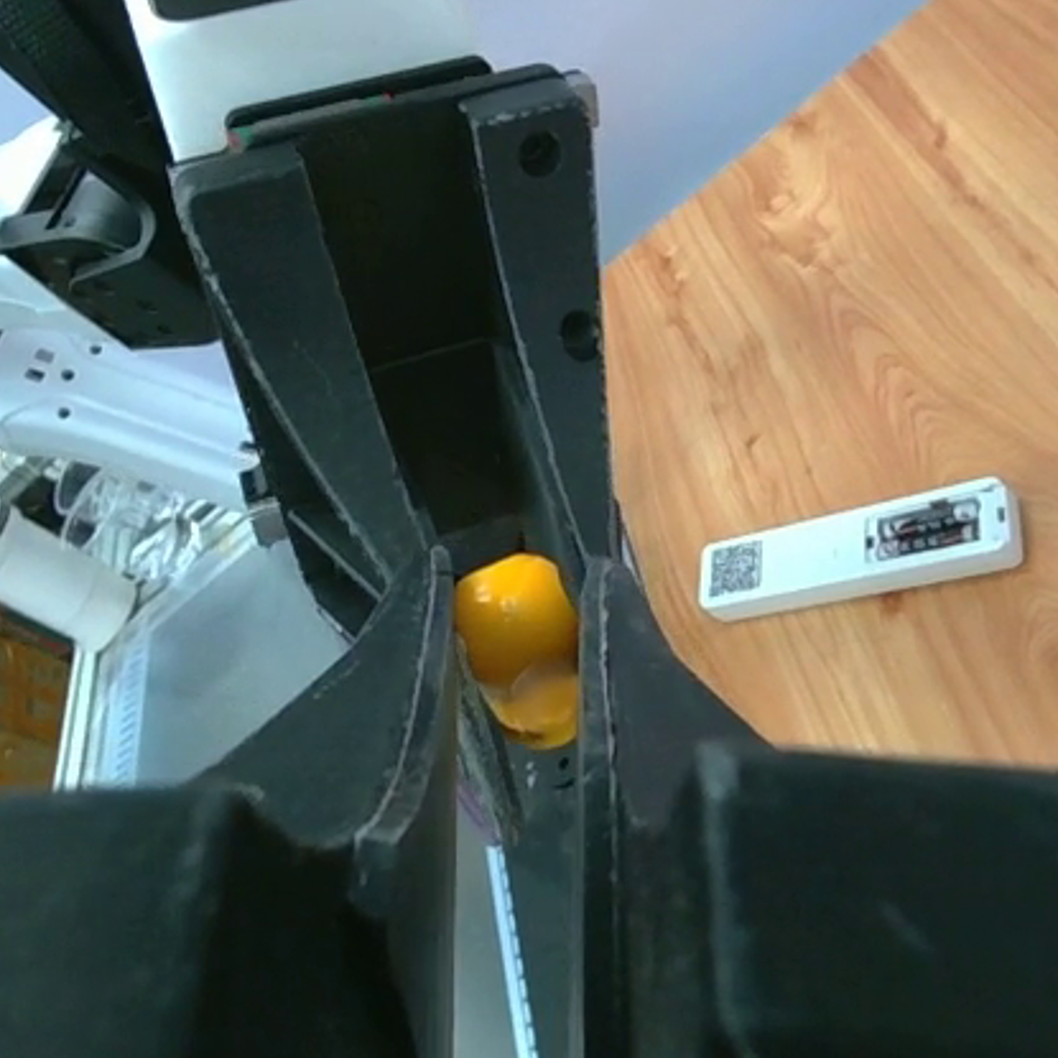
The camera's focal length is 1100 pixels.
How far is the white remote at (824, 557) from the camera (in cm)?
51.0
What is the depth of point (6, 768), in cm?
241.6
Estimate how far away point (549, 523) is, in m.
0.199
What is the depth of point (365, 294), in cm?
20.3
